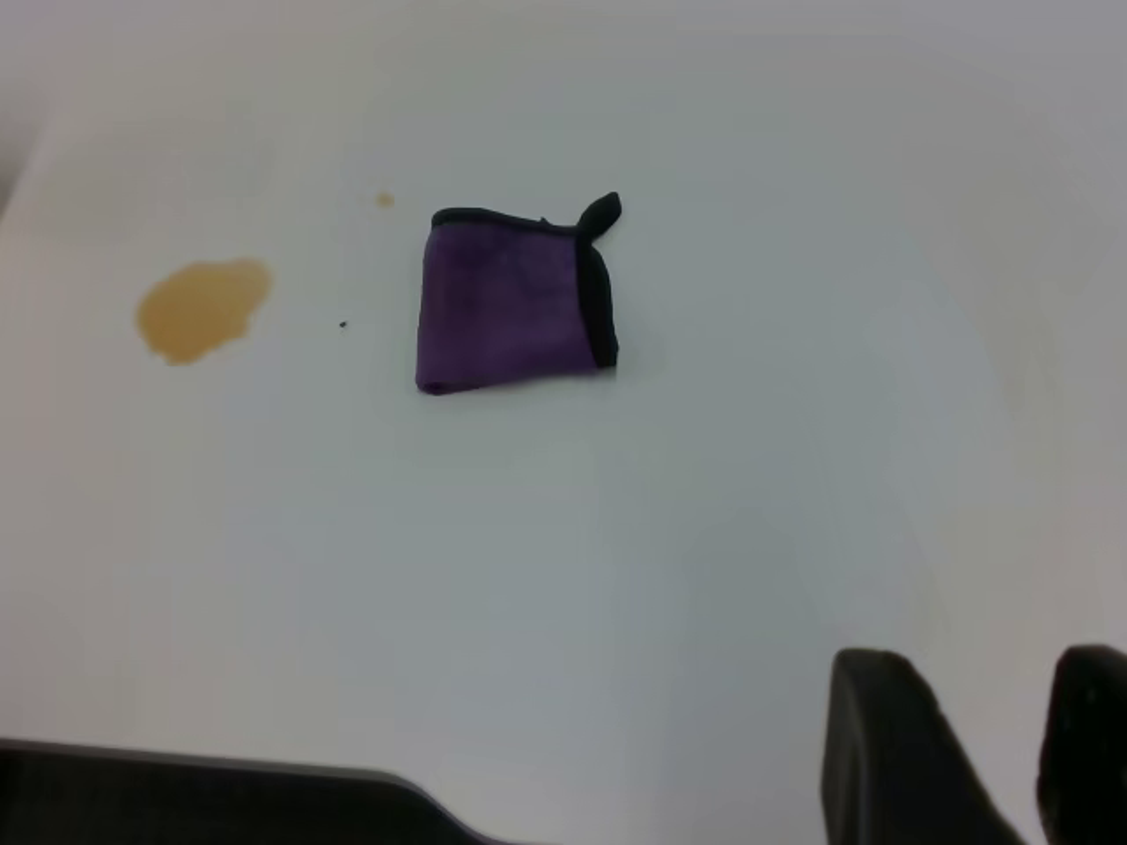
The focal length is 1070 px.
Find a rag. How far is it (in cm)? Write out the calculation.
Position in the image: (513, 310)
Edge pixels: (421, 303), (610, 285)
Size in pixels = √((610 - 421)² + (303 - 285)²) = 190 px
Actual size ≈ 10.4 cm
Depth = focal length · actual size / size in pixels = 1070 · 10.4 / 190 = 58.6 cm
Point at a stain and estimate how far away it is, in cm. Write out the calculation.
Position in the image: (205, 305)
Edge pixels: (143, 338), (269, 272)
Size in pixels = √((269 - 143)² + (338 - 272)²) = 142 px
Actual size ≈ 7.7 cm
Depth = focal length · actual size / size in pixels = 1070 · 7.7 / 142 = 58.0 cm
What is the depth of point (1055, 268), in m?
0.60
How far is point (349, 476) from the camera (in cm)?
54.1
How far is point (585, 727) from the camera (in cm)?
47.2
